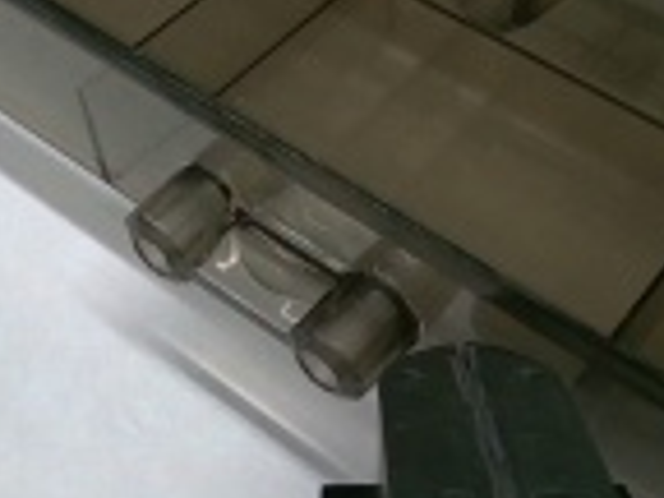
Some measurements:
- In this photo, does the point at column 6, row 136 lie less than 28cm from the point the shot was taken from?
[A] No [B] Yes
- B
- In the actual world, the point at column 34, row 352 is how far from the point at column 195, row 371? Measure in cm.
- 2.2cm
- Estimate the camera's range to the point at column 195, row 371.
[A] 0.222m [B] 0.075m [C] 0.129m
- C
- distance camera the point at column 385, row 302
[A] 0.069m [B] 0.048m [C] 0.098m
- C
